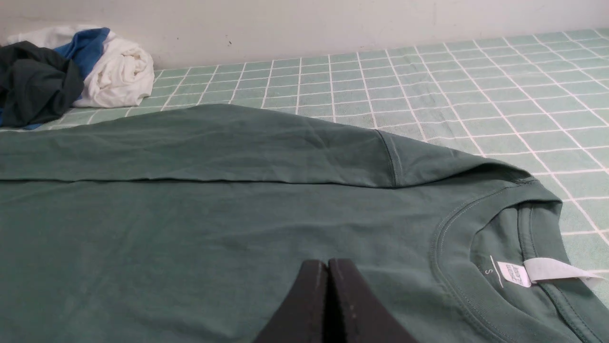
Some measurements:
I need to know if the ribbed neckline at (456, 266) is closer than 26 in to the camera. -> Yep.
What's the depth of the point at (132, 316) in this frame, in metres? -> 0.300
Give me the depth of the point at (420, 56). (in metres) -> 0.684
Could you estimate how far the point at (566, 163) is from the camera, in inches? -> 15.9
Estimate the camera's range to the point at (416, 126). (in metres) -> 0.490
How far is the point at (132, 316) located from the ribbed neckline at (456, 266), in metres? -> 0.229
